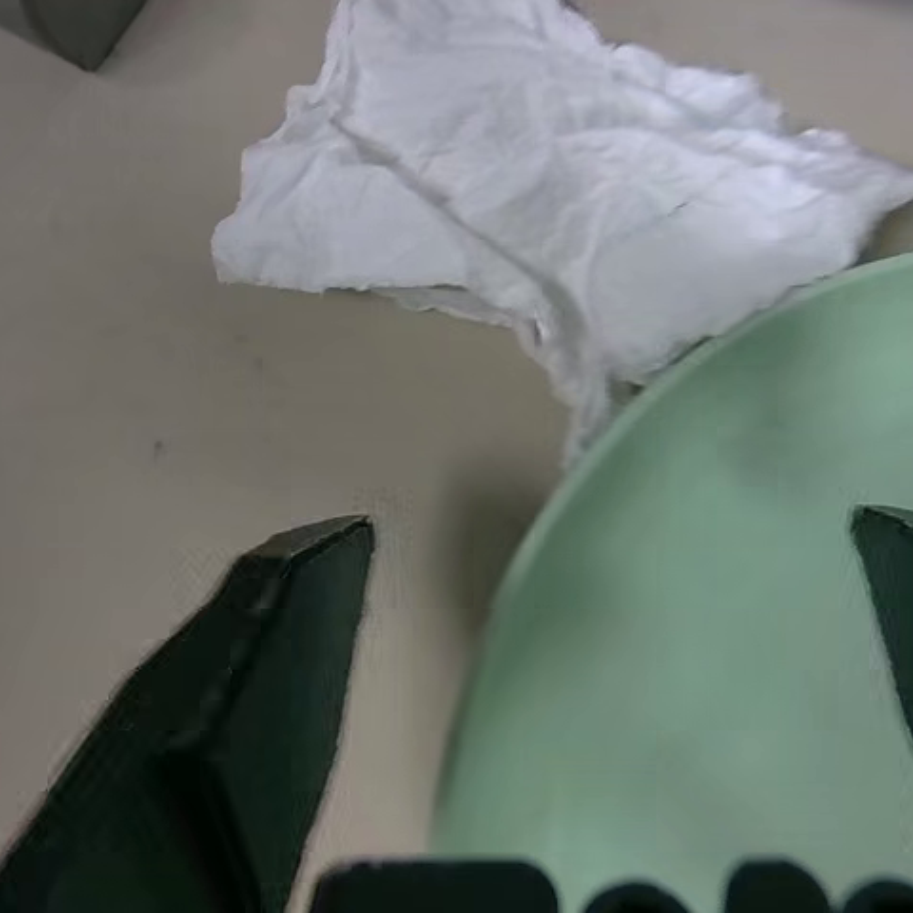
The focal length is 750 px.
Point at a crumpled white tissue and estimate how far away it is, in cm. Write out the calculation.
Pixel: (554, 181)
Endpoints: (307, 85), (747, 315)
Span in pixels = sqrt((747 - 307)^2 + (315 - 85)^2) = 496 px
Real span ≈ 9.4 cm
Depth = focal length * real span / span in pixels = 750 * 9.4 / 496 = 14.2 cm
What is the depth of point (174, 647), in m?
0.07
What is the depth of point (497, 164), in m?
0.14
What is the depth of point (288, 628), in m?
0.07
